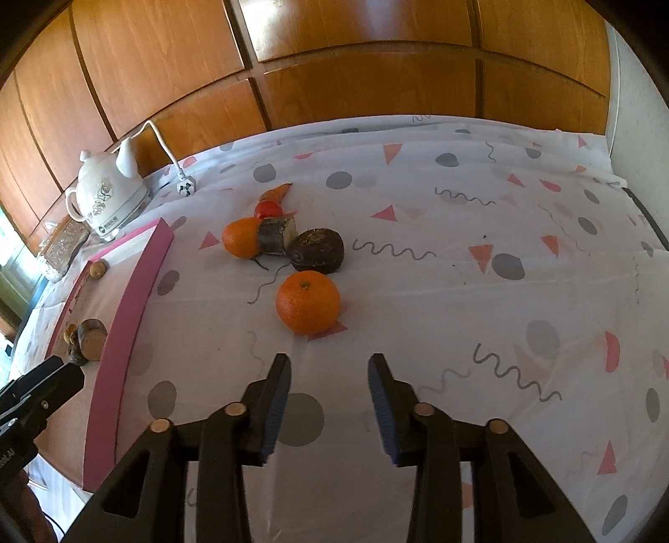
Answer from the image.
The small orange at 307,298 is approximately 3.9 cm in width.
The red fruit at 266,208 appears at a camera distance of 23.6 cm.
